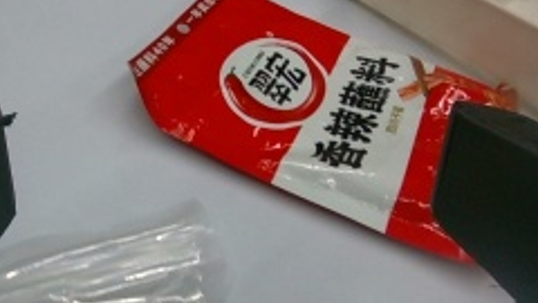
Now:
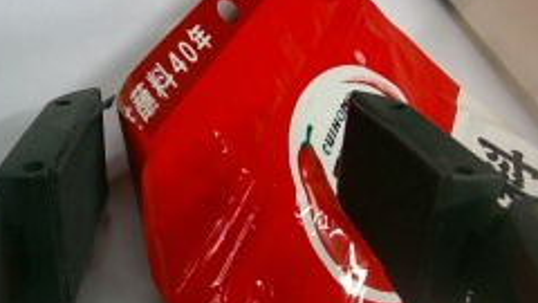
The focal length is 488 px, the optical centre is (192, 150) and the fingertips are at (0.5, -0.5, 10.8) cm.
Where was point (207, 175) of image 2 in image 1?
[175, 89]
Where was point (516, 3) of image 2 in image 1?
out of view
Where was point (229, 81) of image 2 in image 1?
[185, 54]
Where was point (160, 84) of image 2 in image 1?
[150, 58]
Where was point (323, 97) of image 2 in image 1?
[244, 54]
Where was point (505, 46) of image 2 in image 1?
[384, 7]
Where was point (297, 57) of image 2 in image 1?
[227, 40]
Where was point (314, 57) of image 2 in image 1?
[239, 38]
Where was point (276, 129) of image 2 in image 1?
[213, 70]
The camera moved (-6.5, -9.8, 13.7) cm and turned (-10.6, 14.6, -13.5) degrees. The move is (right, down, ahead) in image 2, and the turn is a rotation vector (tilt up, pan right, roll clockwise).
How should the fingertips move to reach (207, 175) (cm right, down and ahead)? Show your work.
In image 1: (175, 89)
Lens distortion: small
With the camera's turn undone = (175, 89) rotated by (10.6, -14.6, 13.5) degrees = (71, -28)
Parallax in y = -28 - 175 = -203 px
Pixels from centre = -28 - 150 = -178 px
Depth = (focal length × move down - pixels from centre × move ahead) / parallax = (488 × (-9.8) - (-178) × 13.7) / (-203) = (-4782.4 - (-2438.6)) / (-203) = -2343.8 / (-203) = 11.5 cm
Right of the camera = (x - centre x) × depth / focal length = (207 - 192) × 11.5 / 488 = 0.4 cm
Down from the camera = (y - centre y) × depth / focal length = (175 - 150) × 11.5 / 488 = 0.6 cm
From the fingertips = (right, down, depth) - fingertips = (0.4, 0.6, 11.5) - (0.5, -0.5, 10.8) = (-0.1, 1.1, 0.7) cm
Between the fingers? maybe
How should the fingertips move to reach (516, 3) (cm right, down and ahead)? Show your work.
In image 1: out of view, so can't triangulate
Depth ≈ 20.4 cm
Right of the camera ≈ 13.7 cm
Down from the camera ≈ -6.2 cm
From the fingertips = (right, down, depth) - fingertips = (13.7, -6.2, 20.4) - (0.5, -0.5, 10.8) = (13.2, -5.7, 9.6) cm
Between the fingers? no
